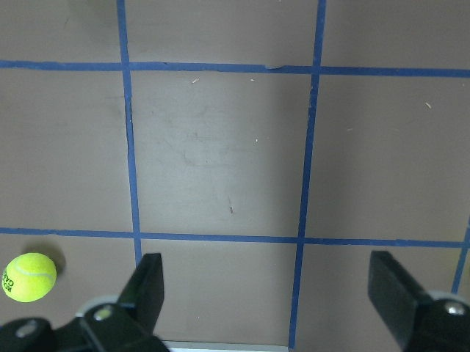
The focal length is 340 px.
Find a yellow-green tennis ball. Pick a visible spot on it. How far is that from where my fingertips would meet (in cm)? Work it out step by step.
Where the fingertips would meet: pixel (265, 258), depth: about 15.9 cm
Yellow-green tennis ball: pixel (30, 275), depth: about 46.5 cm
Forward = object depth - fingertip depth = 46.5 - 15.9 = 30.6 cm
Right of the fingertips: about -29.8 cm
Down from the fingertips: about 9.8 cm
Distance = sqrt(forward^2 + right^2 + down^2) = sqrt(30.6^2 + (-29.8)^2 + 9.8^2) = 43.8 cm
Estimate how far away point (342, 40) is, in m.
0.419
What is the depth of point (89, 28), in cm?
42.0
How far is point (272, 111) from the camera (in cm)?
44.6
